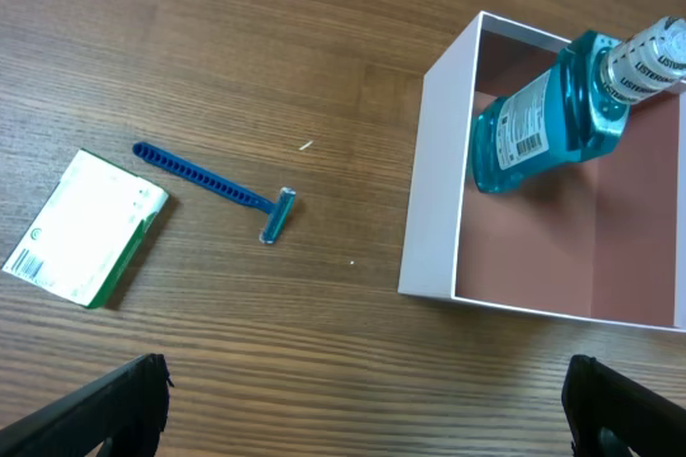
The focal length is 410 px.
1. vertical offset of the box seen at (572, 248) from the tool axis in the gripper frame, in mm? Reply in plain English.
For the arm to point straight at the box seen at (572, 248), its up/down shift in the tool frame is 109 mm down.
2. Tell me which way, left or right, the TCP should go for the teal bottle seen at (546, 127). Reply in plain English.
The lateral correction needed for the teal bottle seen at (546, 127) is to the right.
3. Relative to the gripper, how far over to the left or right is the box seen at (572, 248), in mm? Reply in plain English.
The left-right offset of the box seen at (572, 248) with respect to the end effector is 188 mm to the right.
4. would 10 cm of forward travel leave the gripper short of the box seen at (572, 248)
Yes.
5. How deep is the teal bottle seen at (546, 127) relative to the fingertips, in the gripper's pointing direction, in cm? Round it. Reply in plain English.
The teal bottle seen at (546, 127) lies ahead of the gripper tips, along the gripper axis, by 19 cm.
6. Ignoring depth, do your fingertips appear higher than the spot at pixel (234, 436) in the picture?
Yes.
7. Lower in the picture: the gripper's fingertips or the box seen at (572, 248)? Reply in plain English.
The gripper's fingertips are lower in the picture.
